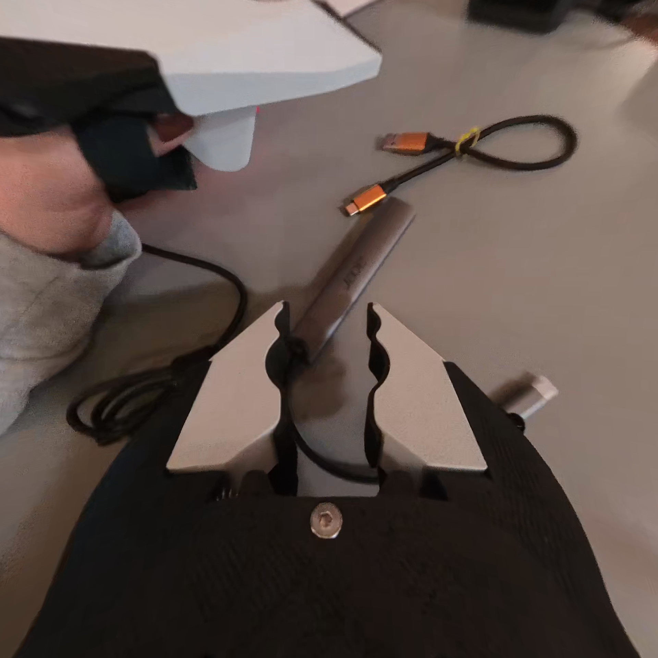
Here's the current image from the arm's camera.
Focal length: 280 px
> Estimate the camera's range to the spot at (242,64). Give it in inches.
Roughly 2.9 in from the viewpoint.
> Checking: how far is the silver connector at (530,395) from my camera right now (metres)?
It's 0.146 m away.
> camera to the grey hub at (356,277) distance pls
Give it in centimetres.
17.2 cm from the camera.
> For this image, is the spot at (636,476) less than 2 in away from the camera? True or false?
False.
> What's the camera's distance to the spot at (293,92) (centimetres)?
About 8.5 cm.
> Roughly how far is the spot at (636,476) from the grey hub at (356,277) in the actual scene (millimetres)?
Looks like 172 mm.
